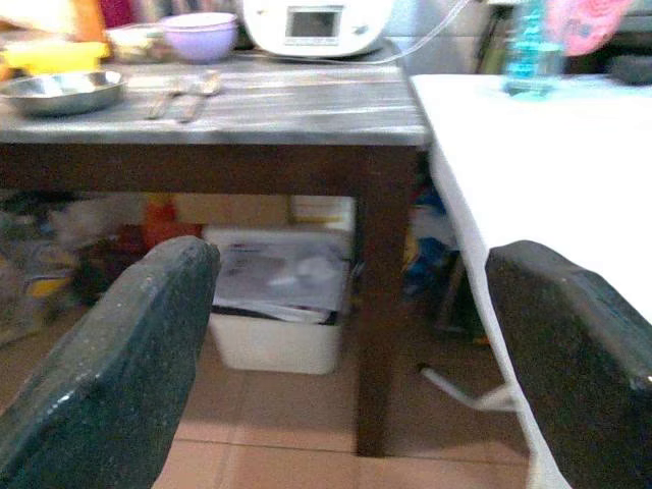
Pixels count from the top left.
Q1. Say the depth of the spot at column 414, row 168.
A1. 49.1 cm.

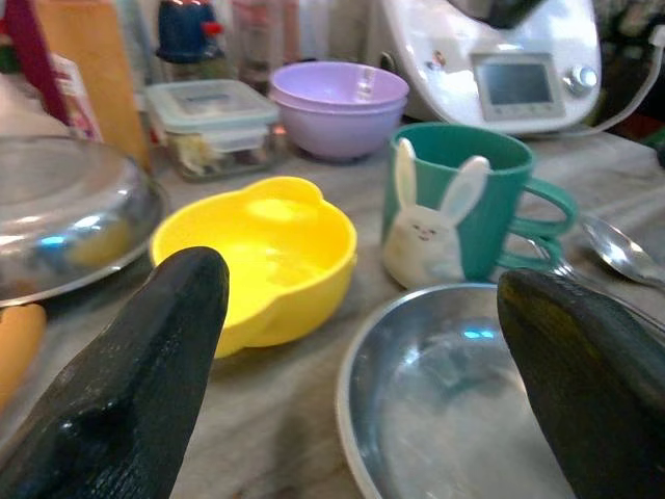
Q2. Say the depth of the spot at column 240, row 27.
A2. 46.2 cm.

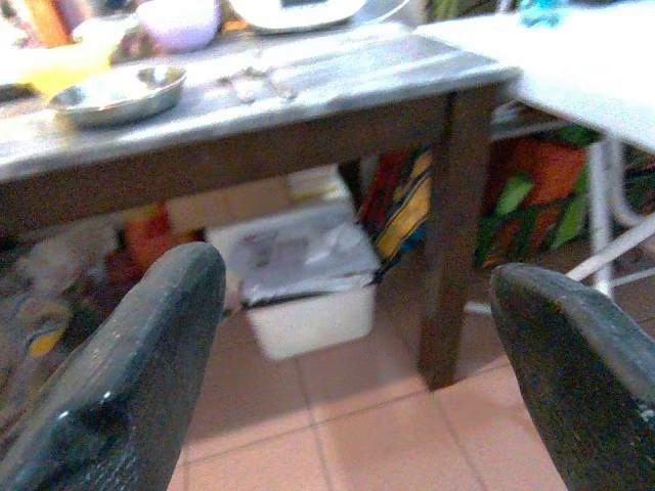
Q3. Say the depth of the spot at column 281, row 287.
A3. 89.2 cm.

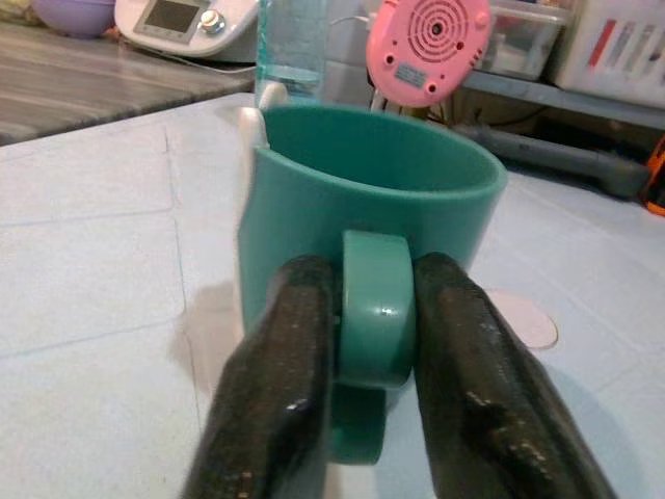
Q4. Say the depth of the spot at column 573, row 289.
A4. 25.9 cm.

